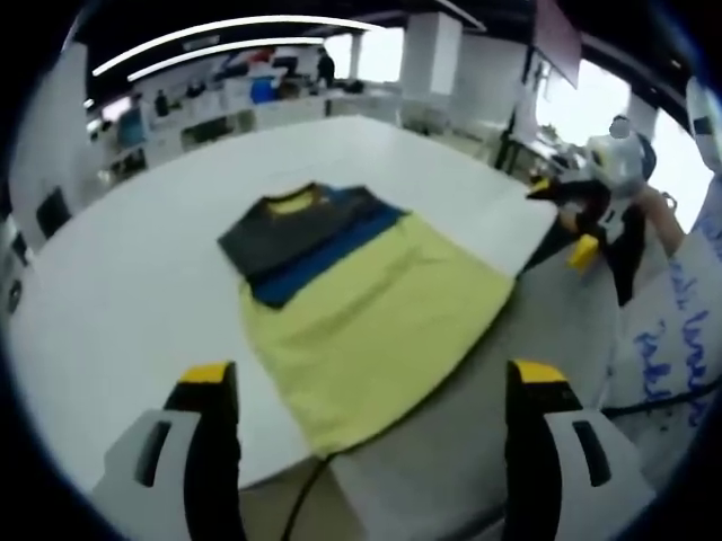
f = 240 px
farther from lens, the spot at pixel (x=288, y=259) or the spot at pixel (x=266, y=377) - The spot at pixel (x=288, y=259)
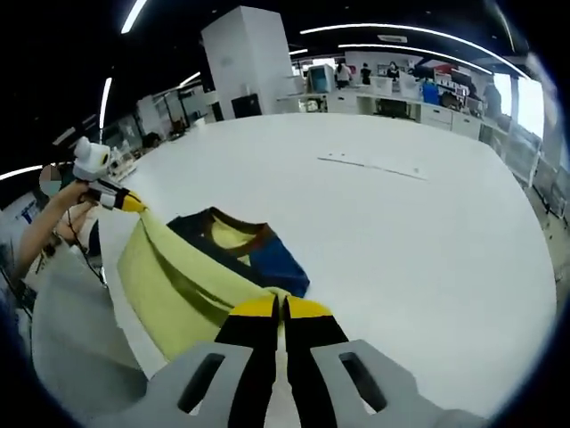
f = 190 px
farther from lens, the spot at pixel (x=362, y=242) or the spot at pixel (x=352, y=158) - The spot at pixel (x=352, y=158)
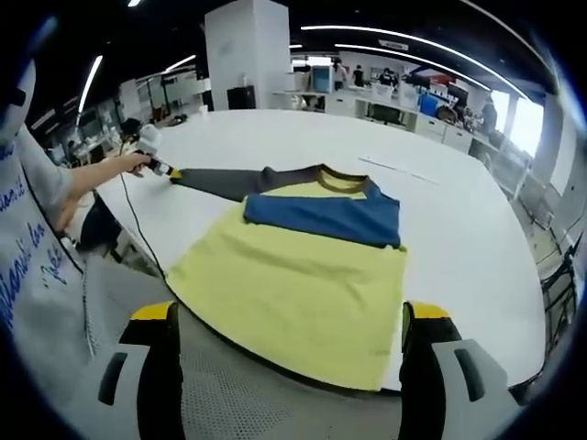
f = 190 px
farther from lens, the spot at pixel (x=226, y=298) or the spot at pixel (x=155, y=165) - The spot at pixel (x=155, y=165)
